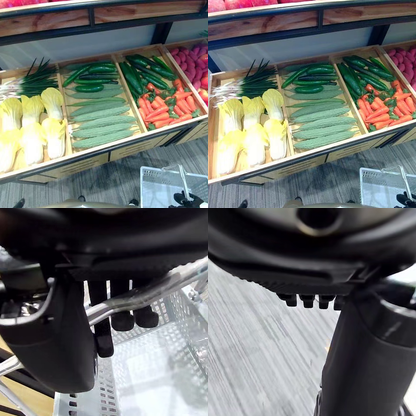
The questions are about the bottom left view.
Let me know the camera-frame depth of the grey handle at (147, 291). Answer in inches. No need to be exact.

3

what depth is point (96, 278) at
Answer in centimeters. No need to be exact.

7

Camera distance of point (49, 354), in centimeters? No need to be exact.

6

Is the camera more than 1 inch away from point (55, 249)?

Yes.

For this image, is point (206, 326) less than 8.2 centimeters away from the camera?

No.

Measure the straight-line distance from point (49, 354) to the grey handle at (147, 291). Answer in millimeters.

59

